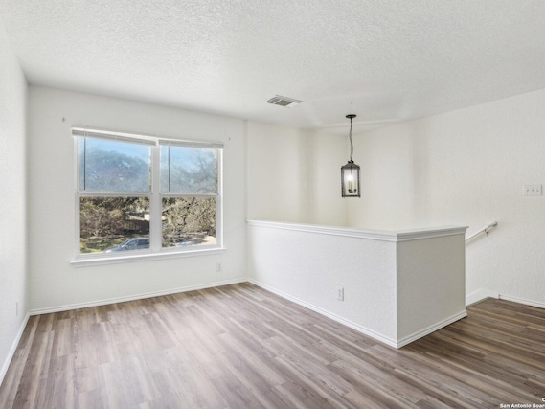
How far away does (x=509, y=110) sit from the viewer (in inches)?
143

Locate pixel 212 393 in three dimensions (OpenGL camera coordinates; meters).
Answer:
(-0.39, -1.21, -1.98)

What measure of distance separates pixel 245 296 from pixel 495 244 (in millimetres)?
3170

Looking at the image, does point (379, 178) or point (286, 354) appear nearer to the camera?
point (286, 354)

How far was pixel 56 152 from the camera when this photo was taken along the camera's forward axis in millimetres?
3427

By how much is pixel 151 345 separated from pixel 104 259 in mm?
1510

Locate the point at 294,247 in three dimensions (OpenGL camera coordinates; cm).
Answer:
(27, -52, -371)

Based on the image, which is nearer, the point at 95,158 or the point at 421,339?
the point at 421,339

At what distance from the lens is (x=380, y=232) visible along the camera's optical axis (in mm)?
2625

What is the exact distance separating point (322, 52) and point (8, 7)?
86.4 inches

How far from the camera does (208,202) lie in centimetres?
446

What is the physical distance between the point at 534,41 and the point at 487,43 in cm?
35

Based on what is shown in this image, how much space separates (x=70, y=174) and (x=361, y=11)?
11.0 feet

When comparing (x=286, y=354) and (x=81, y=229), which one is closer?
(x=286, y=354)

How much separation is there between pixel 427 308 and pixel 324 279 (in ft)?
3.27

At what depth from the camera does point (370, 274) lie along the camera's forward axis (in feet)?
9.01

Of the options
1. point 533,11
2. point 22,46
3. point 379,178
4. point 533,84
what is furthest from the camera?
point 379,178

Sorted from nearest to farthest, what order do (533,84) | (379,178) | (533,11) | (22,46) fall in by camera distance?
(533,11) < (22,46) < (533,84) < (379,178)

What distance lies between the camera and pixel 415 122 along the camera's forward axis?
15.1ft

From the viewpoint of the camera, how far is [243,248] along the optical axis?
15.4 ft

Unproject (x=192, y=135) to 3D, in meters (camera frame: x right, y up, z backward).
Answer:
(-1.10, 0.95, -4.25)

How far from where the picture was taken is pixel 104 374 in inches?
86.6

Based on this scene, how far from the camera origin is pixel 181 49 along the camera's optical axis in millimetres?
2528
